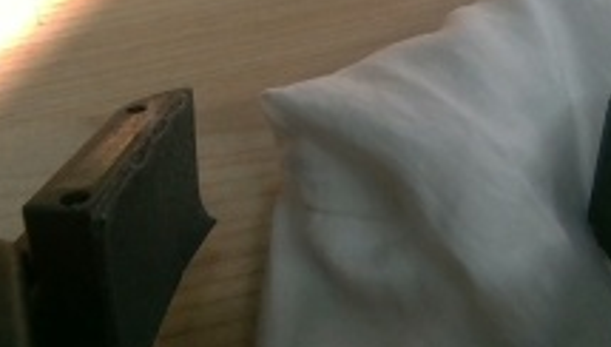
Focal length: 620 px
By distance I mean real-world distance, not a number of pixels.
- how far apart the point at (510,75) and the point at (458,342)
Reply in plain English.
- Between the point at (510,75) and the point at (458,342), the distance is 4.6 cm.
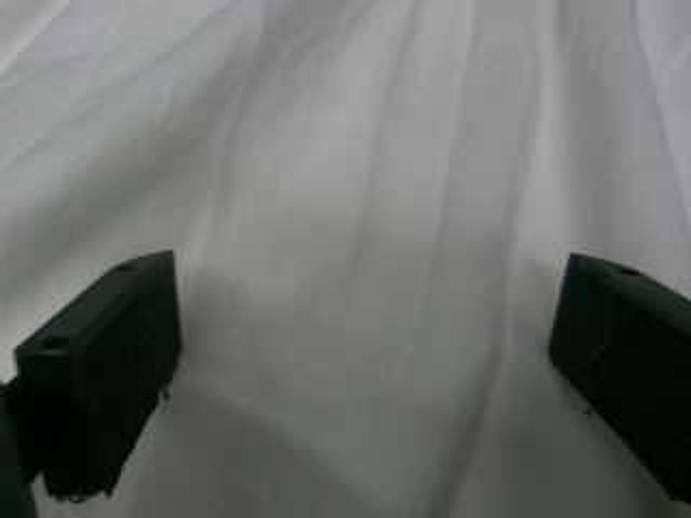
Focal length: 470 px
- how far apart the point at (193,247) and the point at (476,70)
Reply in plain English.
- Between the point at (193,247) and the point at (476,70), the distance is 11.1 cm.
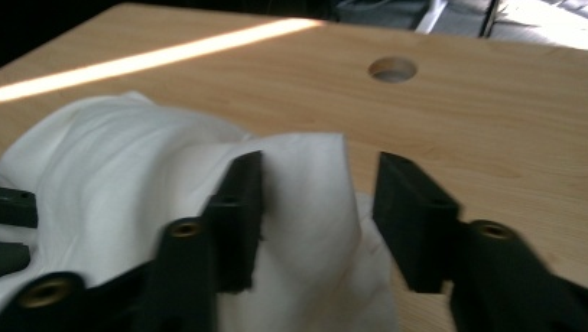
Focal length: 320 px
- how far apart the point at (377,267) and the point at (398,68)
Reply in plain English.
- Between the point at (377,267) and the point at (398,68), the distance is 23.8 cm.
